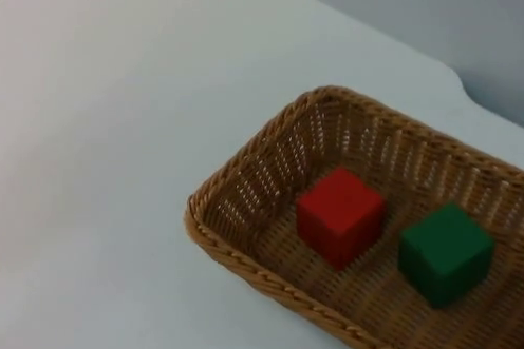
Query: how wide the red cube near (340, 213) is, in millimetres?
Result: 67 millimetres
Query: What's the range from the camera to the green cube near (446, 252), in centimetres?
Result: 45.7 centimetres
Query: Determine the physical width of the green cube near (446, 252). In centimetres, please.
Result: 6.8 centimetres
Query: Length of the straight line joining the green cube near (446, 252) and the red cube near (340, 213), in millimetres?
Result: 83 millimetres
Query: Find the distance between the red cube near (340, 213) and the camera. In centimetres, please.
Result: 47.9 centimetres
